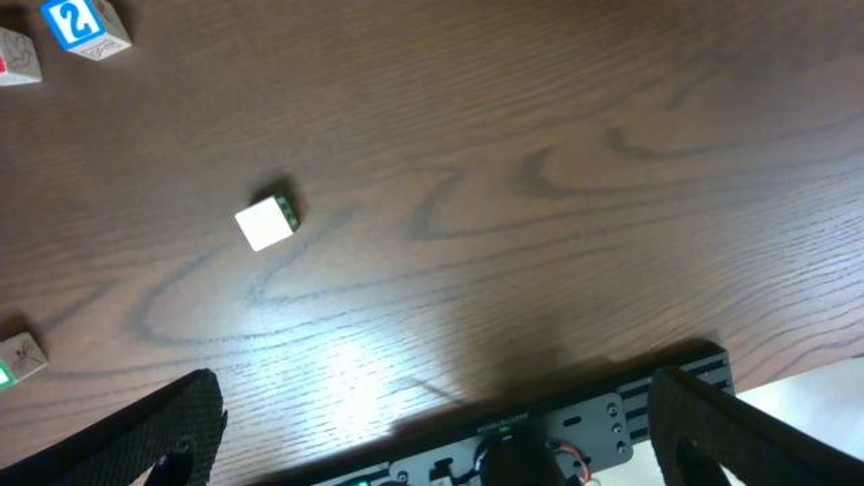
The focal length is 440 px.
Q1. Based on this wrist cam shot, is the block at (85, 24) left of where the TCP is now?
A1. yes

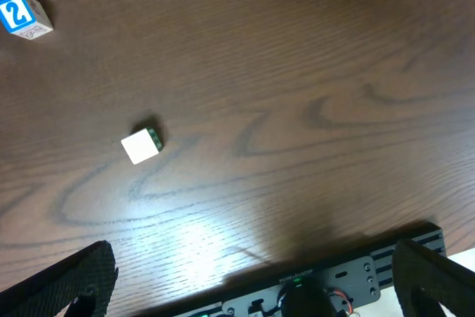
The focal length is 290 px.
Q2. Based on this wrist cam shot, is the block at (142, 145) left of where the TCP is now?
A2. yes

